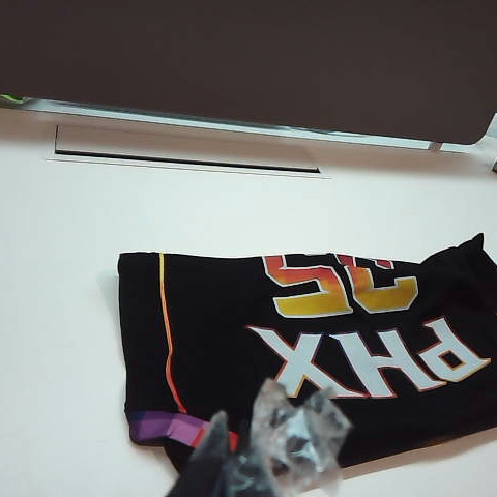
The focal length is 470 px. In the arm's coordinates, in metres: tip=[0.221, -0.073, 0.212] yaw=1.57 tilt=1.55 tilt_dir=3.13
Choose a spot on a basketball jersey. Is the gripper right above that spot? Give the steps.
Basketball jersey: pixel (432, 351)
Going straight down, the gripper lands: below the image
Error right in the image ≈ 0.187 m
Error up in the image ≈ 0.262 m
Image right, in the arm's axes = (cos(yaw), sin(yaw)) = (cos(1.57), sin(1.57)) = (0.001, 1.000)
Image up, in the arm's axes = (-sin(yaw), cos(yaw)) = (-1.000, 0.001)
Move = error right × image right + error up × image up = 0.187 × (0.001, 1.000) + 0.262 × (-1.000, 0.001) = (-0.262, 0.187) m
New position = tip + move = (0.221, -0.073) + (-0.262, 0.187) = (-0.041, 0.114) m
Length of the move = √((-0.262)² + 0.187²) = 0.322 m
Lined up (within 0.02 m)? 0.322 ≥ 0.02, so no
